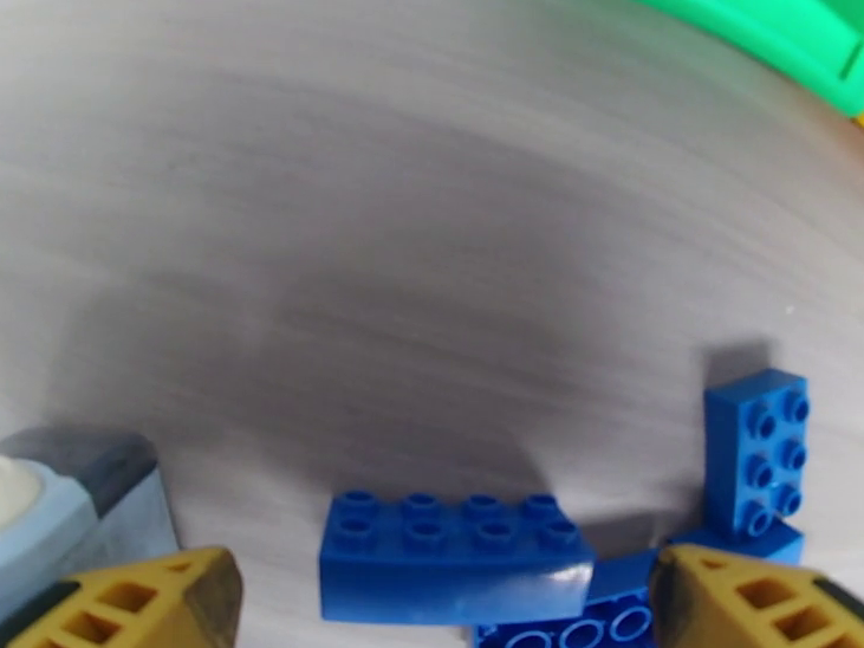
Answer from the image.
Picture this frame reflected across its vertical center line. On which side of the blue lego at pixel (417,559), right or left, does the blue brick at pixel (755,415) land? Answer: Left.
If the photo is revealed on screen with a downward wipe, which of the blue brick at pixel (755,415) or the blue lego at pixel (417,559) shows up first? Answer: The blue brick.
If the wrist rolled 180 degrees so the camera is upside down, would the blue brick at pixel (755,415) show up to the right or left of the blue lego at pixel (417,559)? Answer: Left.
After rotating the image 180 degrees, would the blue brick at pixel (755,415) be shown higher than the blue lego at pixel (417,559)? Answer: No.
